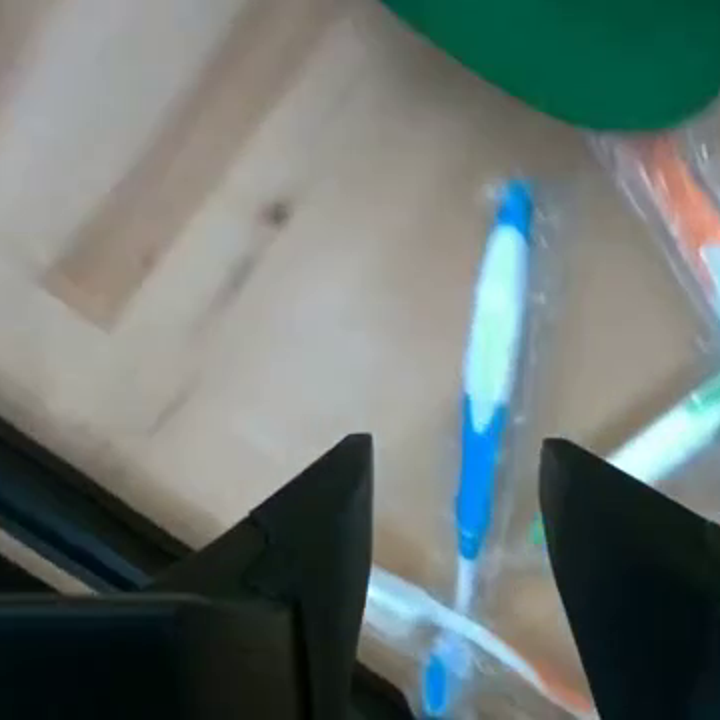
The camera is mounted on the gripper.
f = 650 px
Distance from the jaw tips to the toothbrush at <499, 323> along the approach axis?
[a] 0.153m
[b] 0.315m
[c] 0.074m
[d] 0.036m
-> [c] 0.074m
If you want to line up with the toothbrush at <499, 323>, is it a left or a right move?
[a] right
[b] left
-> [a] right
